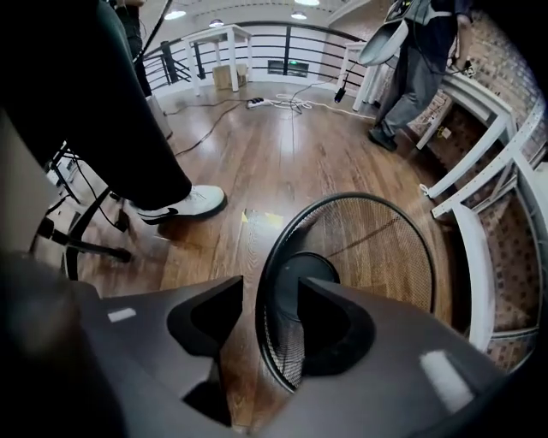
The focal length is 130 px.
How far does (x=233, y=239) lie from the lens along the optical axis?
1.192 feet

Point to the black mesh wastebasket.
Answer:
(360, 257)

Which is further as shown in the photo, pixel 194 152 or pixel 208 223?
pixel 194 152

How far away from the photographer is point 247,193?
43.7 centimetres

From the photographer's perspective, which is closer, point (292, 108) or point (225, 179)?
point (225, 179)

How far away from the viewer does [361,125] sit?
2.724 feet

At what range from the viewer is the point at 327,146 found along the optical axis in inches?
23.83

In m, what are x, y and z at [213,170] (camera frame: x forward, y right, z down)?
(0.479, -0.242, -0.182)

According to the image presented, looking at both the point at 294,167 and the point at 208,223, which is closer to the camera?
the point at 208,223

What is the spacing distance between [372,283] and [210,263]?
49.8 cm

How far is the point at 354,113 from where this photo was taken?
3.158 feet

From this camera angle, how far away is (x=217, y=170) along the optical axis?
1.570ft

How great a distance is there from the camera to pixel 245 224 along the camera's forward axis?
388 mm

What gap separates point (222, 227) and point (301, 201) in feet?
0.903

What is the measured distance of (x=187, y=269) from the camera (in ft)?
1.030

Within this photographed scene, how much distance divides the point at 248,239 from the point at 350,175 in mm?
514

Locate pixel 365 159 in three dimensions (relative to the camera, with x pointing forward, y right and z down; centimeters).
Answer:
(59.6, 51.0, -31.3)

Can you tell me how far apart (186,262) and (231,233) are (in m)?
0.160
